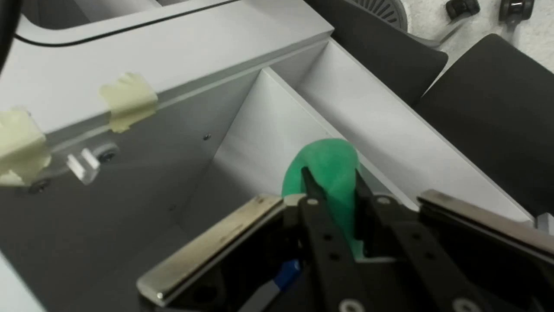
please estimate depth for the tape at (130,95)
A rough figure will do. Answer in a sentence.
It's 0.15 m away.

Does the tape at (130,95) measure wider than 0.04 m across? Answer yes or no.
No

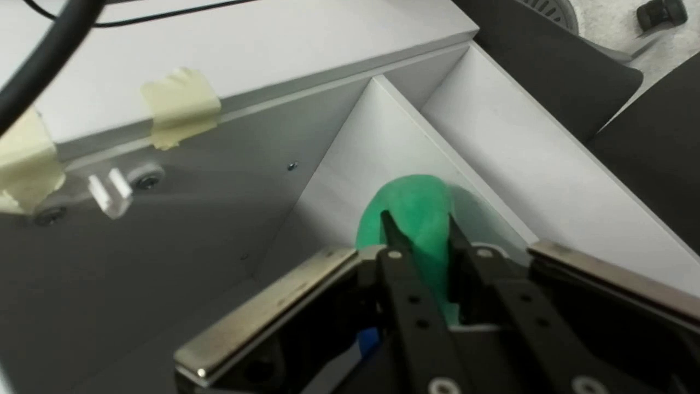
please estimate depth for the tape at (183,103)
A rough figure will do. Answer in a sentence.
It's 0.14 m away.

